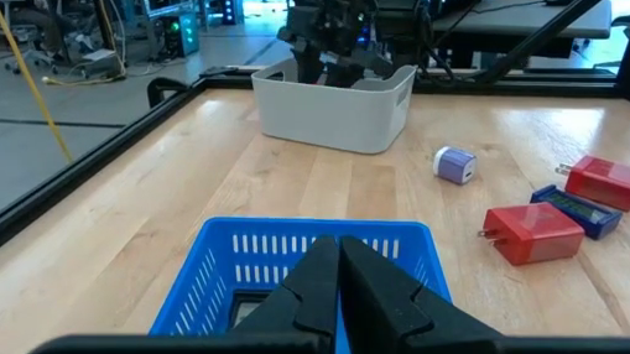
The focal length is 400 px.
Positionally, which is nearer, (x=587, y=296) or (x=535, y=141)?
(x=587, y=296)

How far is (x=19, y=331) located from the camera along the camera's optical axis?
0.27m

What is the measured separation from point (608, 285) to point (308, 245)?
22.7 cm

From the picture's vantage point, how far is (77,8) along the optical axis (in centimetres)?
364.6

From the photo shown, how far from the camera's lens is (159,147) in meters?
0.53

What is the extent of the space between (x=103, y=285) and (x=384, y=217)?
25.1 centimetres

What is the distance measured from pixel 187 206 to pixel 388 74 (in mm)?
295

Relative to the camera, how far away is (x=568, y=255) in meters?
0.33

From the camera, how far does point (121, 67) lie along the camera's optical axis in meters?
3.82

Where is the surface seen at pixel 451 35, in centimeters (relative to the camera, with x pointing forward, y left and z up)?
(97.7, -32.6, 34.1)

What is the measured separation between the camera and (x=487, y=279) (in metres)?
0.31

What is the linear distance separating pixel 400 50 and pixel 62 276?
59.4cm

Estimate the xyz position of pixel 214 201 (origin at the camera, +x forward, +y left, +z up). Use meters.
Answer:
(0.415, 0.105, -0.025)

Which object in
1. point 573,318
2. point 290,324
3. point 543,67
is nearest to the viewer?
point 290,324

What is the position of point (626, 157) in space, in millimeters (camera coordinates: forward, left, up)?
(488, -370, 23)

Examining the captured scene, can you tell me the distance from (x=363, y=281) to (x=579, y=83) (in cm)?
77.5

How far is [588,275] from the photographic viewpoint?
0.32 meters

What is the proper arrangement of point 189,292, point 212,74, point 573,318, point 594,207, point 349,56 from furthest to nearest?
point 212,74
point 349,56
point 594,207
point 573,318
point 189,292

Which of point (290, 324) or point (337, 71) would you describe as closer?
point (290, 324)

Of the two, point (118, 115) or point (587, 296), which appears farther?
point (118, 115)

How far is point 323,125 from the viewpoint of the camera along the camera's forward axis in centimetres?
50.4

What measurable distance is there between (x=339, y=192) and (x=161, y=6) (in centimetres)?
468.4

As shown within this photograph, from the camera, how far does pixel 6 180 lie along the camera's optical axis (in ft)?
6.86
